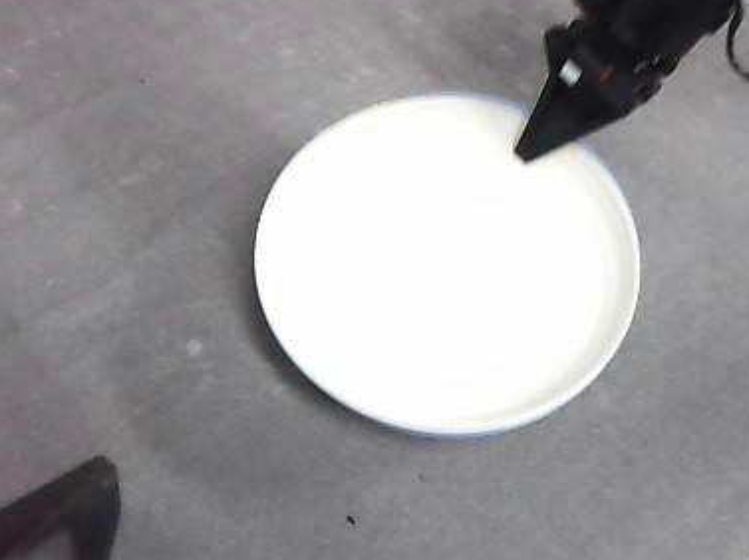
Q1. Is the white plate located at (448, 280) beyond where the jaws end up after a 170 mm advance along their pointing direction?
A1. yes

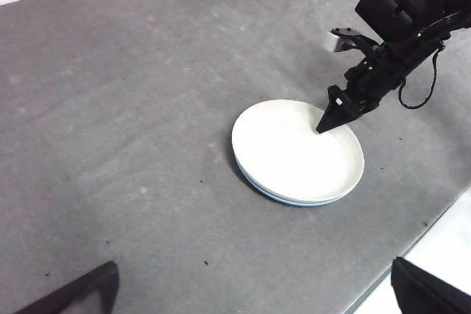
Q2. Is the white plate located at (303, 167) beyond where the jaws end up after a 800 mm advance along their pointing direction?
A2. no

